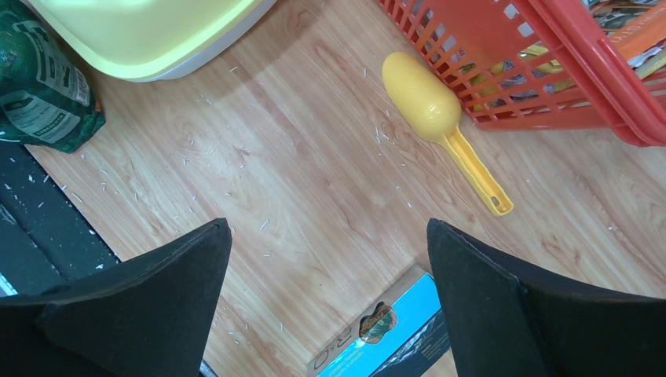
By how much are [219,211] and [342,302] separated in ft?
0.623

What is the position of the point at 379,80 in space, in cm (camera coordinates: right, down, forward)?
(6.2, -13.1, 41.5)

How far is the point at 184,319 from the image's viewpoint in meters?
0.103

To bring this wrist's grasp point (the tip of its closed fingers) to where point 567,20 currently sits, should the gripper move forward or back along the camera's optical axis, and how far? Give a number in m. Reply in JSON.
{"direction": "forward", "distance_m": 0.024}

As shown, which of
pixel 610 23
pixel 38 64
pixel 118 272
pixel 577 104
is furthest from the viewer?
pixel 38 64

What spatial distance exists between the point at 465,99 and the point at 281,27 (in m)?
0.237

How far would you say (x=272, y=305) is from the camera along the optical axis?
0.418m

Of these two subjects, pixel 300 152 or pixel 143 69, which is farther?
pixel 300 152

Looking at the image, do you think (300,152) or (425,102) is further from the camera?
(300,152)

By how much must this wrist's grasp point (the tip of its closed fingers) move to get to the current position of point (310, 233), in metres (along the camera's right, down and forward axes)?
(-0.018, 0.040, 0.268)

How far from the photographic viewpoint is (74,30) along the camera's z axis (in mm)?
295

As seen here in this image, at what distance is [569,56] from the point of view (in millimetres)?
189

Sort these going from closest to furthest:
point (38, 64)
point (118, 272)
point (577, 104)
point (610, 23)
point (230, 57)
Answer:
point (118, 272)
point (577, 104)
point (610, 23)
point (38, 64)
point (230, 57)

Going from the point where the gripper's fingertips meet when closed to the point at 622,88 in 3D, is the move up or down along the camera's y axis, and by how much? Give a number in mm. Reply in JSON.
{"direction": "up", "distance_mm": 69}

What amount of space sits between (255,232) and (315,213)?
7.7cm

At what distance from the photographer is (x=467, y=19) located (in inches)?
10.42

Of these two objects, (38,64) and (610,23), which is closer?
(610,23)

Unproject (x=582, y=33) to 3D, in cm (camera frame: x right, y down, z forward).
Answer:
(13.1, -7.9, 17.2)

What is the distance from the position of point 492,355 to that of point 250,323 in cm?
37.9

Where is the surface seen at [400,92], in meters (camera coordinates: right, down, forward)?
(0.084, -0.112, 0.398)

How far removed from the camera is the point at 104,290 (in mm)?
72

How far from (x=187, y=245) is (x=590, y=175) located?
483 millimetres

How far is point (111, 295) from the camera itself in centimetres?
7.0

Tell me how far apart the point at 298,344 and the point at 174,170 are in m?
0.265

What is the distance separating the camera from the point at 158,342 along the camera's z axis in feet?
0.290

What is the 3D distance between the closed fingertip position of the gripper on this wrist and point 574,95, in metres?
0.200

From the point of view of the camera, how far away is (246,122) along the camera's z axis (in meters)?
0.416
